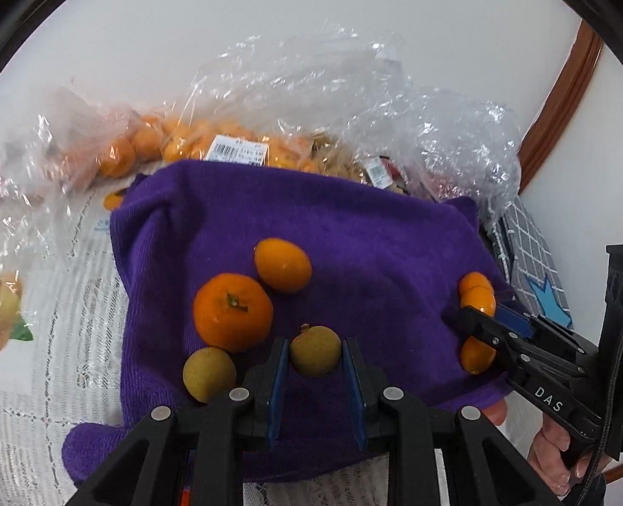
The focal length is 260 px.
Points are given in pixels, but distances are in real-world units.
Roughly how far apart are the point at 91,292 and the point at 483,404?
0.274m

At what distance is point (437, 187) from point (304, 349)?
304mm

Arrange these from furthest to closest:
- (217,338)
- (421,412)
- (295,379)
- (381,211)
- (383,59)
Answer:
(383,59), (381,211), (295,379), (217,338), (421,412)

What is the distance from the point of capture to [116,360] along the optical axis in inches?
4.21

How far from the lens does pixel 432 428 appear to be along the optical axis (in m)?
0.058

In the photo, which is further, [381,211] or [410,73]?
[410,73]

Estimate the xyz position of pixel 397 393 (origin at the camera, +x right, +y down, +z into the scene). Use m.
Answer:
(0.028, 0.044, 0.071)

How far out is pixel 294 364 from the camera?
10.8cm

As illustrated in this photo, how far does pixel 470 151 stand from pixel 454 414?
333 mm

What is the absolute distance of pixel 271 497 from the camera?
0.285 feet

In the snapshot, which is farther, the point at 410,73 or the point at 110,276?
the point at 410,73

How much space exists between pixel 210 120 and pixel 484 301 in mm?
322

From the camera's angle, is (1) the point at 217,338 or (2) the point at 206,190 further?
(2) the point at 206,190

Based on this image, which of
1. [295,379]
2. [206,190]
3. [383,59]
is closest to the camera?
[295,379]

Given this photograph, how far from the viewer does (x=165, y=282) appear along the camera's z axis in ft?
0.431

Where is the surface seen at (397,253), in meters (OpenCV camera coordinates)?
(0.084, 0.000, 0.243)

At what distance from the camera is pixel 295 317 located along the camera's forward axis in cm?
16.1

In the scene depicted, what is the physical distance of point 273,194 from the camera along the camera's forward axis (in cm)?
21.5

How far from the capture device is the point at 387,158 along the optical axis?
11.39 inches

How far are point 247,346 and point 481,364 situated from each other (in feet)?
0.577

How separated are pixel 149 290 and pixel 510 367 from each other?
203 mm

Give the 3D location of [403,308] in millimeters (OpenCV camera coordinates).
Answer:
(75, 44, 197)

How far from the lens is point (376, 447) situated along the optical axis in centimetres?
5.8
